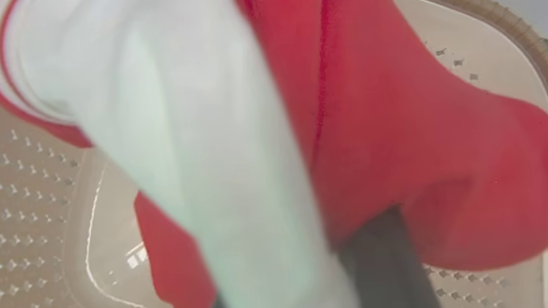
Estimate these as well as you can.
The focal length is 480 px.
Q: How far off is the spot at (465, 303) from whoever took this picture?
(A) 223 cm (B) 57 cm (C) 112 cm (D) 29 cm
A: D
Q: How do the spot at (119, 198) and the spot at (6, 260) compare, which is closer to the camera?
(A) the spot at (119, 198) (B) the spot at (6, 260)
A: B
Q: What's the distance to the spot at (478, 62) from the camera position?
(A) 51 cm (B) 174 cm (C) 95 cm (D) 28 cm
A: D
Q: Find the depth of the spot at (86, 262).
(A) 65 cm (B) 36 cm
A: B
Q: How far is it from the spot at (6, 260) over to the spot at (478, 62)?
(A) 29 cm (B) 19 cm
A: A
